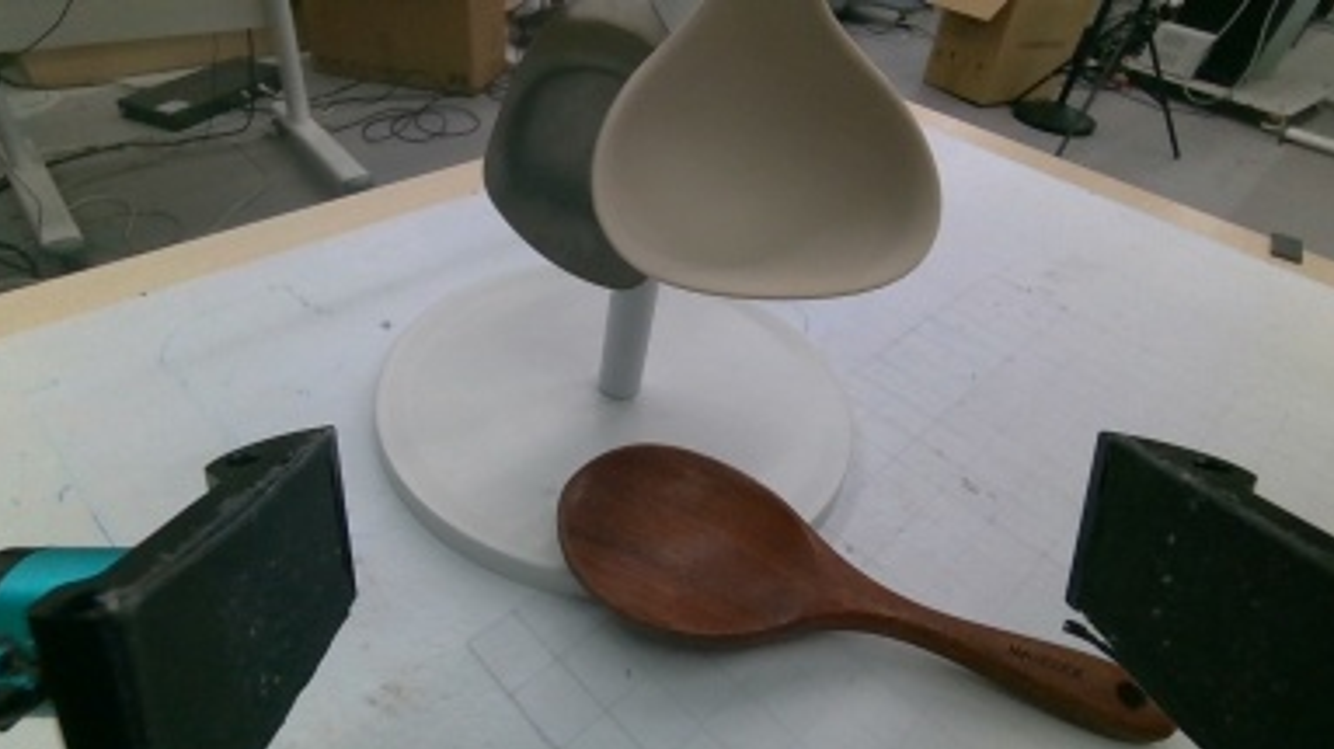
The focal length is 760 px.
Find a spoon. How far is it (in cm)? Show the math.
Location: (691, 548)
Opposite edges: (561, 495), (1166, 737)
Size in pixels = √((1166 - 561)² + (737 - 495)²) = 652 px
Real size ≈ 21.2 cm
Depth = focal length × real size / size in pixels = 760 × 21.2 / 652 = 24.7 cm
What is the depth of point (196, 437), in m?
0.309
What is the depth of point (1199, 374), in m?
0.415
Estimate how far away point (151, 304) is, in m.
0.370
